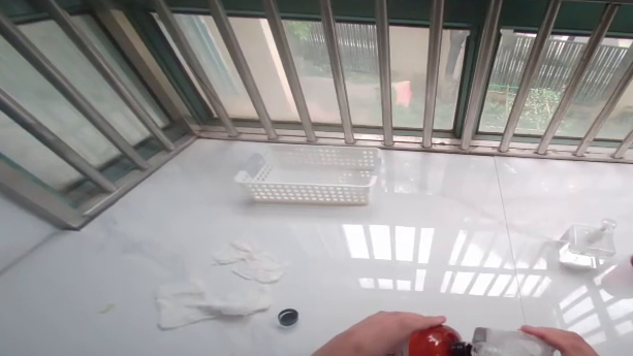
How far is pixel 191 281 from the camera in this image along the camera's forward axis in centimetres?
57.0

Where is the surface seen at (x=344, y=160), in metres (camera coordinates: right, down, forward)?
(0.068, -0.051, 0.749)

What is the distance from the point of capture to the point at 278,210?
0.76m

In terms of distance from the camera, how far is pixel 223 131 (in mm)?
988

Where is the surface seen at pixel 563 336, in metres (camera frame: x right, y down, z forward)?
(0.232, 0.203, 0.230)

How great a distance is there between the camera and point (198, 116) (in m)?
1.04

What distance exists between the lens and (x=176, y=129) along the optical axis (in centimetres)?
100.3

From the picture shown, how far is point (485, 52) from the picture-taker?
0.59 m

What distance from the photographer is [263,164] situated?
30.60 inches

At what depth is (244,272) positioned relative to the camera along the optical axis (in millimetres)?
567

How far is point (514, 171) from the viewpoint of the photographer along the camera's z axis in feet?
2.33

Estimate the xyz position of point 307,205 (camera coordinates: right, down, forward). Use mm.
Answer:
(-13, 75, 695)
